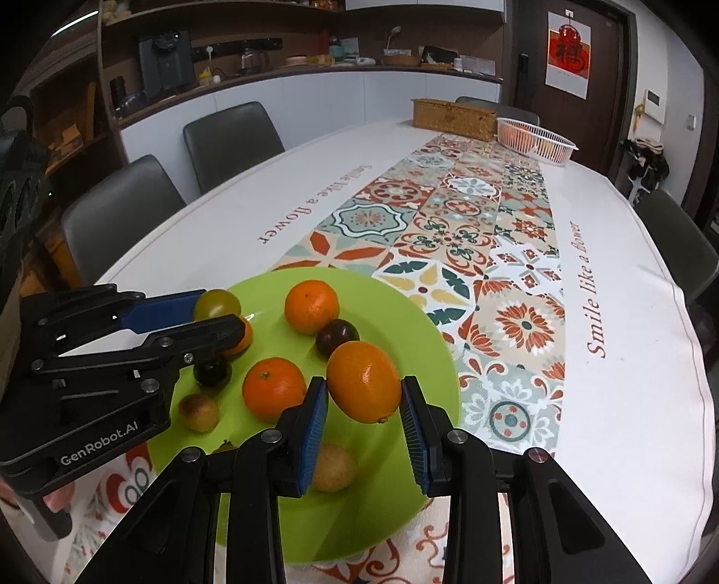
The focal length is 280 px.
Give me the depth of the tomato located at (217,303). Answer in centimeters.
13.7 centimeters
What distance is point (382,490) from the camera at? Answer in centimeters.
12.3 centimeters
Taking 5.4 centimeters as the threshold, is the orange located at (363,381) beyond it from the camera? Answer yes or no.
Yes
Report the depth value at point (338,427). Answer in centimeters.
15.8 centimeters
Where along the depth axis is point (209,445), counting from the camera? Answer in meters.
0.146 meters
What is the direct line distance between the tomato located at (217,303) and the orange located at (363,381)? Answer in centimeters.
9.1 centimeters
